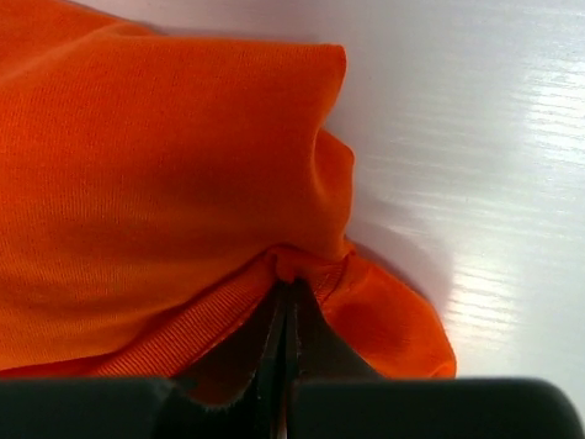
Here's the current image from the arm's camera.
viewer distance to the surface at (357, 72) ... 12.0 cm
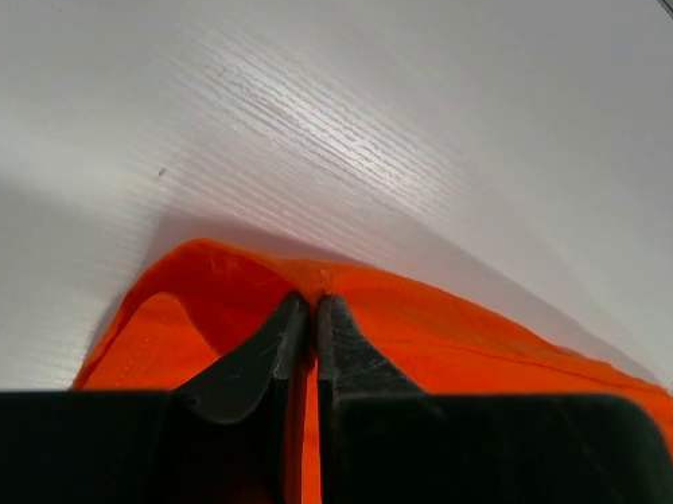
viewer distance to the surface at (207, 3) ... 18.9 cm
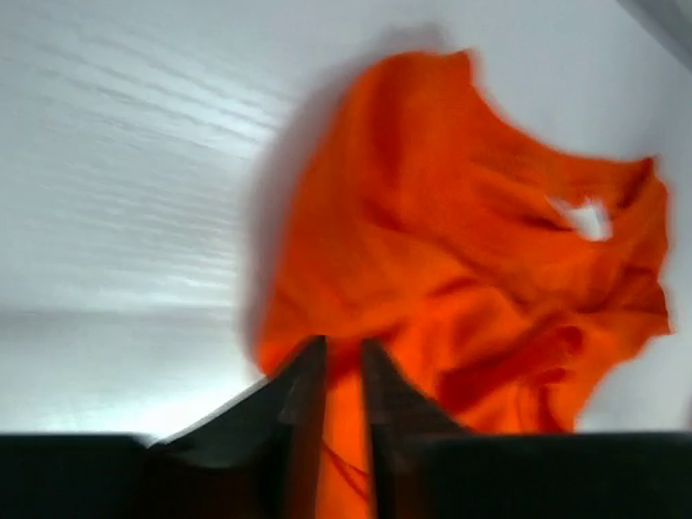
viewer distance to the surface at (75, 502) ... 3.1 cm
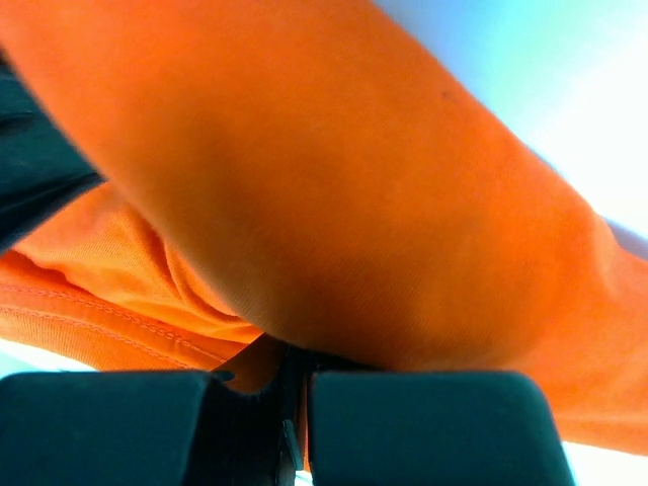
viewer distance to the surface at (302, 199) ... 8.6 cm
